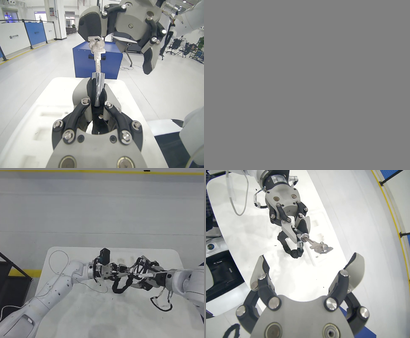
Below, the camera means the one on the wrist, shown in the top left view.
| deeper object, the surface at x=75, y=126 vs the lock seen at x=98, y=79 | the lock seen at x=98, y=79 |
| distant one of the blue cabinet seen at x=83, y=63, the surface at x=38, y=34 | the surface at x=38, y=34 |
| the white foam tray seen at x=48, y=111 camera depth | 348mm |
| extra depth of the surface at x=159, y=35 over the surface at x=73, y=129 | 51mm |
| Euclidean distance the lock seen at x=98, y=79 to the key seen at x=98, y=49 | 50mm |
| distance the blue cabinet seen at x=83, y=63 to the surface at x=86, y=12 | 572mm |
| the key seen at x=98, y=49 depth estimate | 120mm |
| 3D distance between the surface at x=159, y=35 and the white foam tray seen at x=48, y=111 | 454mm |
